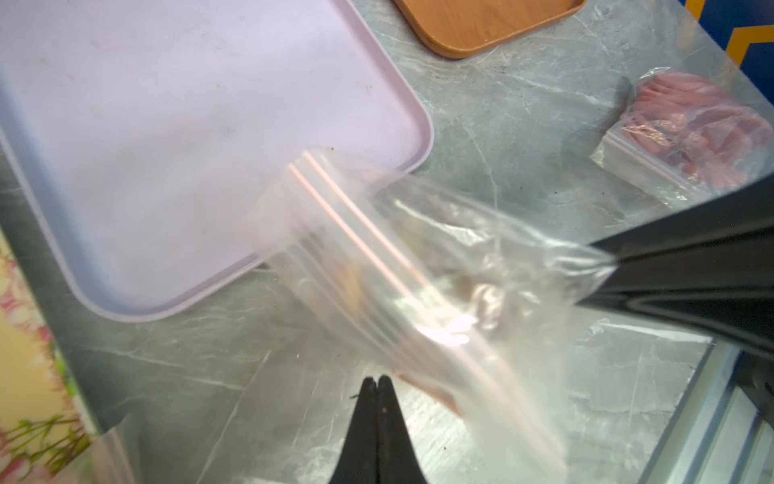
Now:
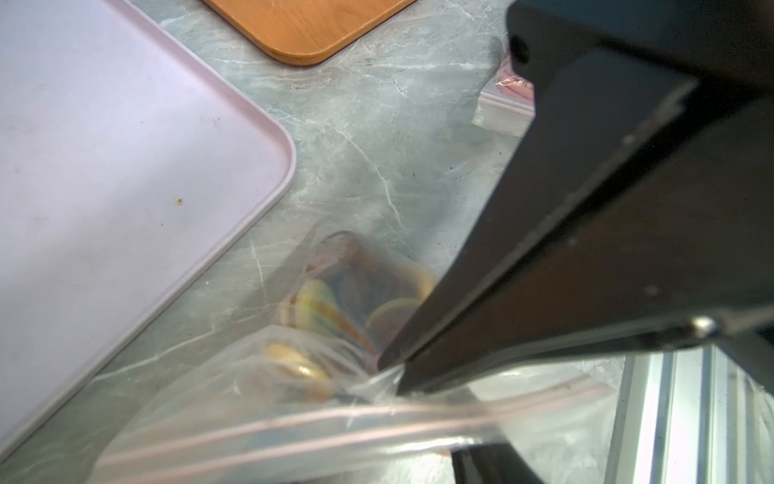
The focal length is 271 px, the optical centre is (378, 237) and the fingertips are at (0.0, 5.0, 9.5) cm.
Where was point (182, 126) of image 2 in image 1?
[341, 84]
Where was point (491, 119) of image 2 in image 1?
[611, 161]
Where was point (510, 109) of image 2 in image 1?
[633, 157]
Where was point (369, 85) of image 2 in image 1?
[499, 92]
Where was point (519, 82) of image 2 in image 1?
[647, 134]
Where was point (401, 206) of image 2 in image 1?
[505, 212]
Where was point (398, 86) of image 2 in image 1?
[524, 101]
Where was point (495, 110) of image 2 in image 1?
[617, 153]
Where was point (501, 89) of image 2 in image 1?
[625, 134]
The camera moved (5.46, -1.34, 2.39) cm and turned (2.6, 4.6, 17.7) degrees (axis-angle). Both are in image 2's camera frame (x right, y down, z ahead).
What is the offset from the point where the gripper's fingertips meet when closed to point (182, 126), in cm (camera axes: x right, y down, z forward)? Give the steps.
Same point in image 1: (341, 84)
Lens distortion: small
With the camera's turn undone = (341, 84) rotated by (-2.6, -4.6, -17.7) degrees = (277, 118)
Shift in x = 277 - 182 = 95 px
Pixels from centre = 277 - 378 = -101 px
Depth = (focal length × move right - pixels from centre × move ahead) / shift = (271 × 5.46 - (-101) × 2.39) / 95 = (1479.66 - (-241.39)) / 95 = 1721.05 / 95 = 18.1 cm
Right of the camera ≈ -13.1 cm
Down from the camera ≈ -7.0 cm
From the fingertips = (right, down, depth) - fingertips = (-13.1, -7.0, 18.1) - (0.0, 5.0, 9.5) = (-13.1, -12.0, 8.6) cm
Would the fingertips close on that exact spot? no
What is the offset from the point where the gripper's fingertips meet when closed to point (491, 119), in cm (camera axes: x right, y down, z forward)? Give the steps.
Same point in image 1: (611, 161)
Lens distortion: small
With the camera's turn undone = (611, 161) rotated by (-2.6, -4.6, -17.7) degrees = (544, 119)
Shift in x = 544 - 491 = 53 px
Pixels from centre = 544 - 378 = 166 px
Depth = (focal length × move right - pixels from centre × move ahead) / shift = (271 × 5.46 - 166 × 2.39) / 53 = (1479.66 - 396.74) / 53 = 1082.92 / 53 = 20.4 cm
Right of the camera ≈ 8.5 cm
Down from the camera ≈ -8.3 cm
From the fingertips = (right, down, depth) - fingertips = (8.5, -8.3, 20.4) - (0.0, 5.0, 9.5) = (8.5, -13.3, 10.9) cm
Would the fingertips close on that exact spot? no
